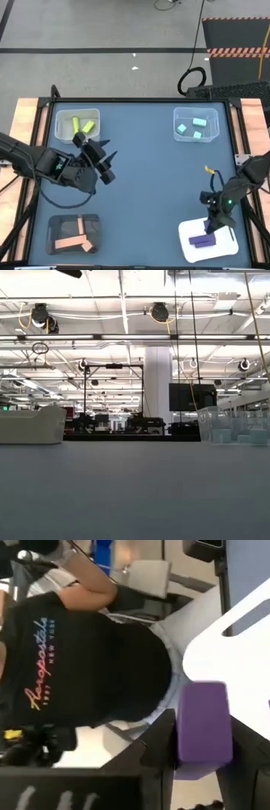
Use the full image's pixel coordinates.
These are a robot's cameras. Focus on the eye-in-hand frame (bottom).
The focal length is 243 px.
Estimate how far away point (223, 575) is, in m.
0.312
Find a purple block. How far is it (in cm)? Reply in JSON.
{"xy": [204, 723], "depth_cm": 7.6}
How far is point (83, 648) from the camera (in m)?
0.549
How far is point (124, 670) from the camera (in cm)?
60.4
